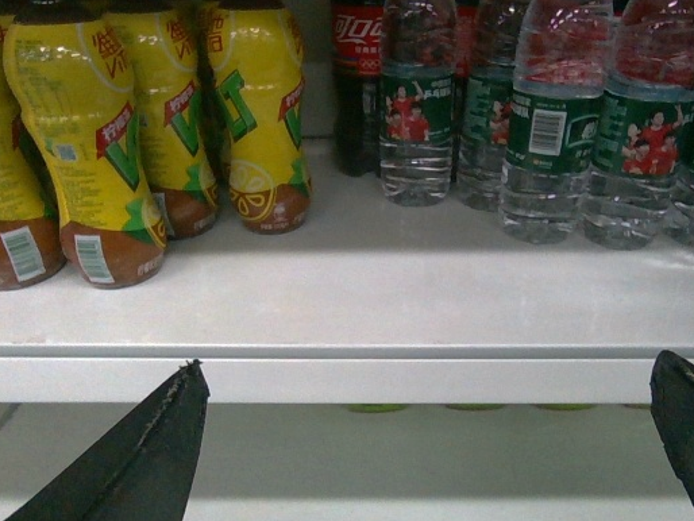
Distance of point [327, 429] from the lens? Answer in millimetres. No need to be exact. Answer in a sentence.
The z-distance from the camera to point [327, 429] is 588 mm.

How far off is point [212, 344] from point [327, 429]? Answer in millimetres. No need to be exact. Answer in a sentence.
The 3D distance between point [327, 429] and point [212, 344] comes to 296 mm.

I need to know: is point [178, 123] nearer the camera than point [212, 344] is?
no

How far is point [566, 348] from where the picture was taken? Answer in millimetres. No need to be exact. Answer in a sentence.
The distance from the camera to point [566, 348] comes out to 317 mm.

